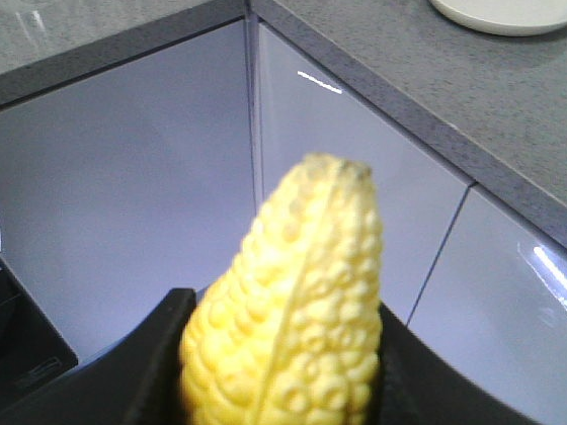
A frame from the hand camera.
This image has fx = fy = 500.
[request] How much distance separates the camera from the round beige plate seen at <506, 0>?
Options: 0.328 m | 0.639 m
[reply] 0.639 m
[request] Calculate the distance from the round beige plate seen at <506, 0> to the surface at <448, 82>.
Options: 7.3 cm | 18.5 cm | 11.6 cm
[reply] 18.5 cm
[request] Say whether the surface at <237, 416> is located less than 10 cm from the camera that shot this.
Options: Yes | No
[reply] Yes
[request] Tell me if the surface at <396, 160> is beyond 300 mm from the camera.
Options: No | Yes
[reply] Yes
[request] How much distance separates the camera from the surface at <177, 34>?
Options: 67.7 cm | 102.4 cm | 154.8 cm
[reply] 67.7 cm
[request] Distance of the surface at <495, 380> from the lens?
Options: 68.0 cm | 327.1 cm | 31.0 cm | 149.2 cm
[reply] 68.0 cm
